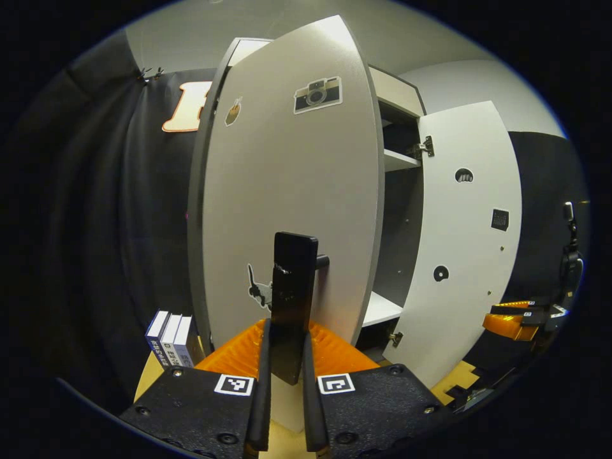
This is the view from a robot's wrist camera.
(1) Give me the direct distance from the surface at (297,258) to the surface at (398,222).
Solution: 51.4 centimeters
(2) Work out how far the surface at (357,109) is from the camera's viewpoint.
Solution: 10.4 centimeters
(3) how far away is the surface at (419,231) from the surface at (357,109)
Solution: 45.1 centimeters
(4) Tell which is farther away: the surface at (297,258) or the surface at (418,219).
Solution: the surface at (418,219)
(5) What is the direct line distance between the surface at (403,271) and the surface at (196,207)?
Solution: 52.5 centimeters
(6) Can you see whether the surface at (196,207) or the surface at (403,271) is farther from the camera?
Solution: the surface at (403,271)
